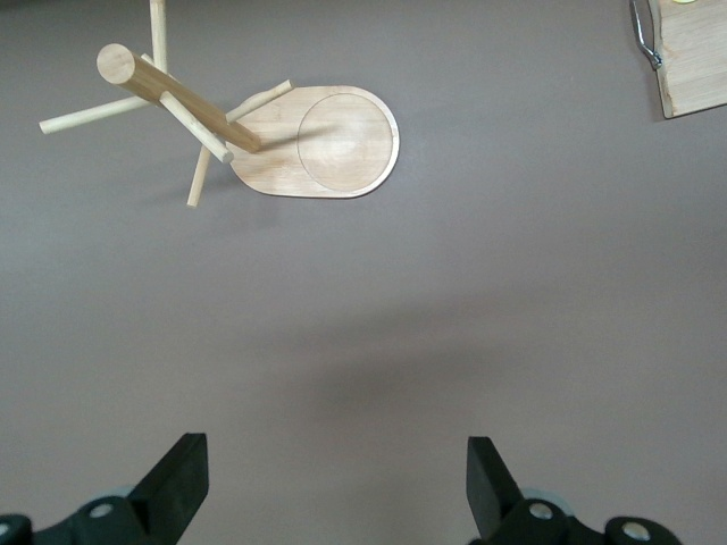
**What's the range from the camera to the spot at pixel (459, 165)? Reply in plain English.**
Looking through the camera, the spot at pixel (459, 165) is about 55 cm away.

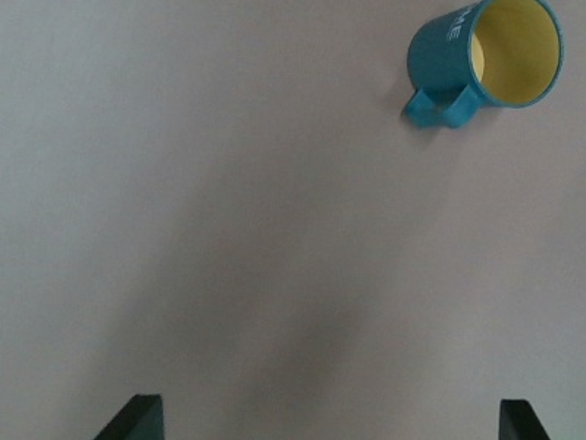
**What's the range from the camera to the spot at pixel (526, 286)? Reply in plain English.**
Looking through the camera, the spot at pixel (526, 286) is about 51 cm away.

